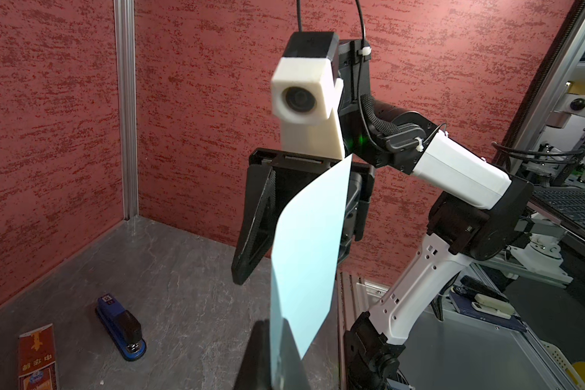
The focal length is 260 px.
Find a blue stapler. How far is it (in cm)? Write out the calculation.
Pixel: (119, 320)
Opposite edges: (103, 295), (141, 356)
Size in the image = √((141 − 103)² + (356 − 295)²) = 72 px
True size ≈ 14.9 cm
Distance from the camera = focal length × true size ÷ size in the image = 260 × 14.9 ÷ 72 = 53.8 cm
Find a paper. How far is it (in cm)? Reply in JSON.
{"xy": [308, 232], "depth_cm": 10.9}
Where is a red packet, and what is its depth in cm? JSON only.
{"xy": [37, 362], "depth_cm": 45.1}
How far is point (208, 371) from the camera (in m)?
0.508
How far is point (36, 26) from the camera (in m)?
0.506
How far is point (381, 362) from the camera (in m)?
0.471
